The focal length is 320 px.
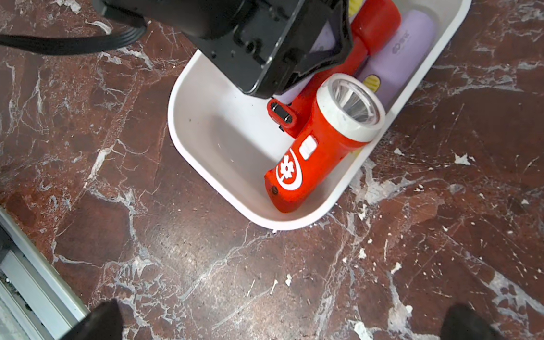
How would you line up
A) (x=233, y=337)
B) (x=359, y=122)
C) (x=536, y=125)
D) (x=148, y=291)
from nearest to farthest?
(x=359, y=122), (x=536, y=125), (x=233, y=337), (x=148, y=291)

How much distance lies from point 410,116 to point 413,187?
5.8 cm

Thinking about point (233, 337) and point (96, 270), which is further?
point (96, 270)

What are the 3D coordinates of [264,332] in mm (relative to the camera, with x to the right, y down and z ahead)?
(-6, 130, 299)

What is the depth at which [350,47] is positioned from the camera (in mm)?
206

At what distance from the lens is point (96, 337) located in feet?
0.29

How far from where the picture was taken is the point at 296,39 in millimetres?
136

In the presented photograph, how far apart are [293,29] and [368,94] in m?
0.11

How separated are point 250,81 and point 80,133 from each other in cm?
32.2

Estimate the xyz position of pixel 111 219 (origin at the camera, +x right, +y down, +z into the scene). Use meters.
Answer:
(-0.170, 0.047, 0.356)

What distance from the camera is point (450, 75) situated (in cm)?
27.7

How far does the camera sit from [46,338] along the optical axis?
0.36 m

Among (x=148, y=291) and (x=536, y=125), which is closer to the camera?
(x=536, y=125)

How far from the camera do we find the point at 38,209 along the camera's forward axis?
0.39 meters

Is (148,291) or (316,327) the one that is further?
(148,291)

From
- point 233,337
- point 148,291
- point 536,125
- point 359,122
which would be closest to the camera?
point 359,122

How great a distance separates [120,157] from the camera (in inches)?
14.26

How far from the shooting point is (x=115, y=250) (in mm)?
351

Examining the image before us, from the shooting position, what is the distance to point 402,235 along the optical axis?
0.28 m

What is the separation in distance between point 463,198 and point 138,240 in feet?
1.01

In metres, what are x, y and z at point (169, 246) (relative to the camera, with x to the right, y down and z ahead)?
(-0.101, 0.069, 0.334)

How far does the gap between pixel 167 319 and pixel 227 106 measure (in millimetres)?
199

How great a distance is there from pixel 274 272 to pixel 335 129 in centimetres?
15.1
